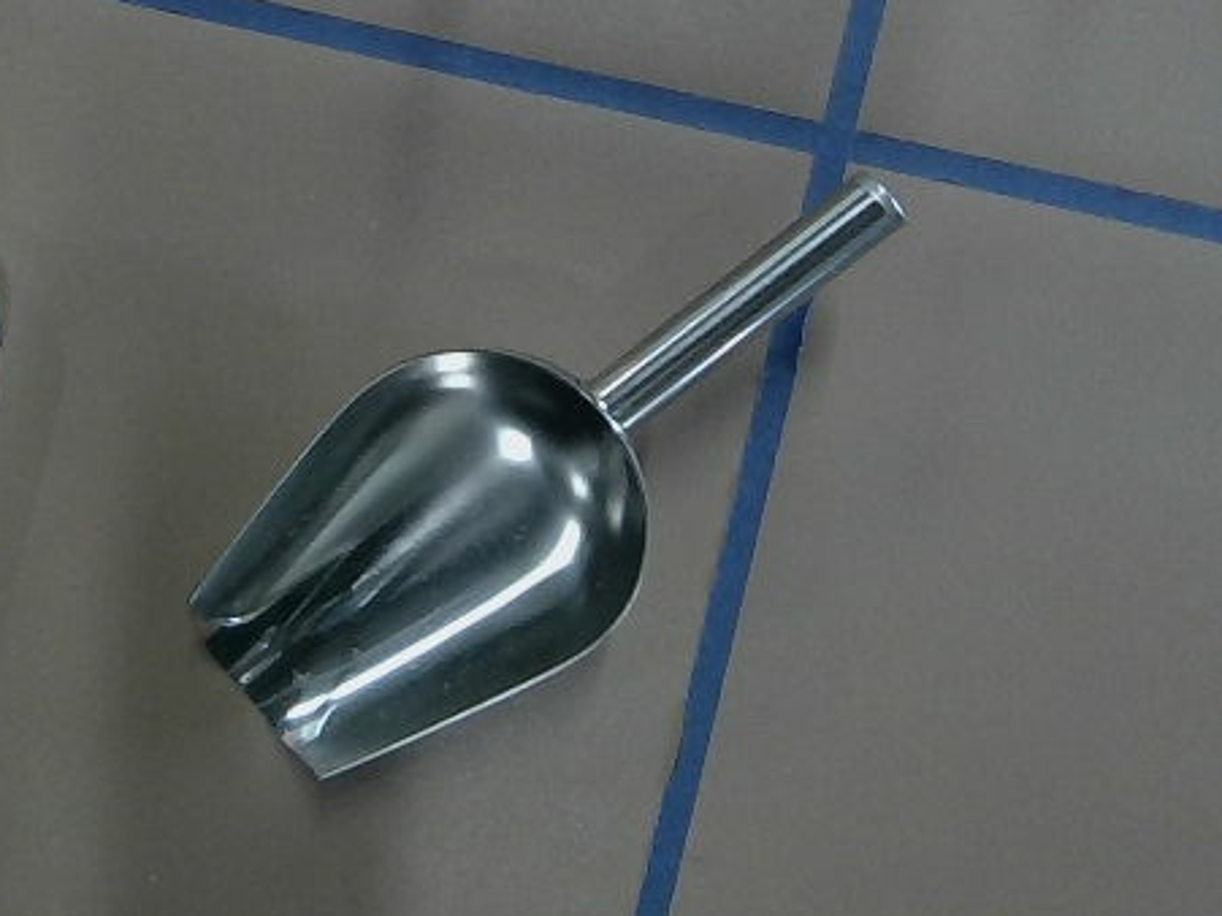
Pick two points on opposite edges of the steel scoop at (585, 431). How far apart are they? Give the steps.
Actual size ≈ 23.6 cm
Endpoints: (253, 699), (883, 191)
Size in the image = √((883 - 253)² + (699 - 191)²) = 809 px
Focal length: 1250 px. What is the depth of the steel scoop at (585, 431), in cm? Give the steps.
Distance from the camera = focal length · actual size / size in the image = 1250 · 23.6 / 809 = 36.5 cm
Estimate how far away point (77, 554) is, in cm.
40.0
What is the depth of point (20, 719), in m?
0.40
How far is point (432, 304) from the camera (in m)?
0.39
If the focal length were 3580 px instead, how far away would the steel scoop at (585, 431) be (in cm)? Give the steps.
Distance from the camera = focal length · actual size / size in the image = 3580 · 23.6 / 809 = 104.4 cm
